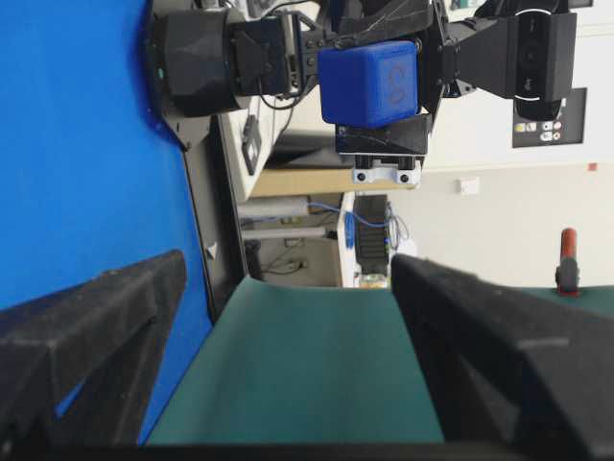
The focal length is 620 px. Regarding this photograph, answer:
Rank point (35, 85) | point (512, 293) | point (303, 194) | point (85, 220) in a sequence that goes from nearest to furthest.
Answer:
1. point (512, 293)
2. point (35, 85)
3. point (85, 220)
4. point (303, 194)

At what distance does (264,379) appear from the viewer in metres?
0.778

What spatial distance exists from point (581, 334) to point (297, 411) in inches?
25.96

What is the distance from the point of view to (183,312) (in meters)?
0.784

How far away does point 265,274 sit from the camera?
3.135 metres

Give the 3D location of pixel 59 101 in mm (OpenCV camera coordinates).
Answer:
(-213, -119, 542)

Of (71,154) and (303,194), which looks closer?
(71,154)

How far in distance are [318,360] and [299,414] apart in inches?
4.17

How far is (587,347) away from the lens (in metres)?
0.087

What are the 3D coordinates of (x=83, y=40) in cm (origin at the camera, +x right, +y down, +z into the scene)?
(-20.5, -18.5, 58.3)

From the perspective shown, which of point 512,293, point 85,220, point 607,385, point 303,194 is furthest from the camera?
point 303,194

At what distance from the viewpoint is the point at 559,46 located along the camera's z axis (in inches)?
15.41

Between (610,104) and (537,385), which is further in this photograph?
(610,104)

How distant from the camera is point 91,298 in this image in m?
0.113

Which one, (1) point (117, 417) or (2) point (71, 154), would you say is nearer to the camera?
(1) point (117, 417)

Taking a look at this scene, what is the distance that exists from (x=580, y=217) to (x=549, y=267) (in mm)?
278

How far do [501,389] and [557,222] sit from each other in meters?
3.053

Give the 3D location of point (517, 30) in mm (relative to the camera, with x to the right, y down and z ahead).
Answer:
(139, -135, 404)

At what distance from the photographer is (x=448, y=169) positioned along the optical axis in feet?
9.451

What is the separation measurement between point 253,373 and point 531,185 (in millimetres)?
2410

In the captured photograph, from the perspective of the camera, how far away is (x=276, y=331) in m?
0.877

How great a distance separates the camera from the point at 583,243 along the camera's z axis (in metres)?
2.932

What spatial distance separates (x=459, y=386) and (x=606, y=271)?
10.417 ft
